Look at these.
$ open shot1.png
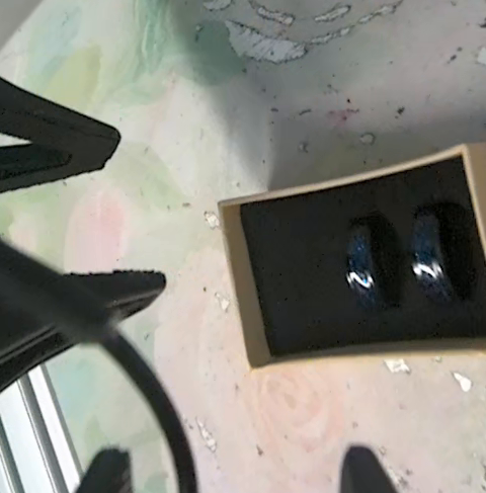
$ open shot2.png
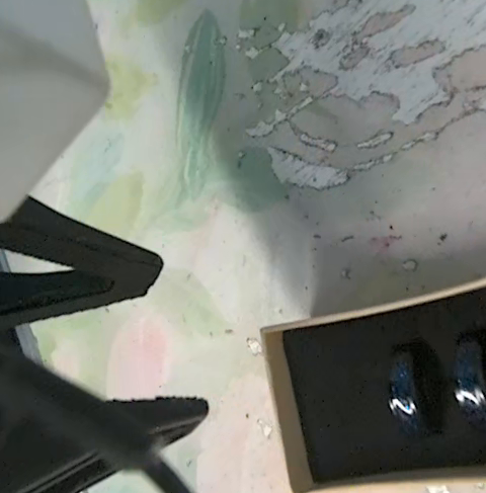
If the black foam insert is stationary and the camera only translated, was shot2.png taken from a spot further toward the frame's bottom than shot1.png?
no
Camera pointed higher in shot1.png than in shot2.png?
no
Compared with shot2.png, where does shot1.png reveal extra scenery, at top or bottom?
bottom
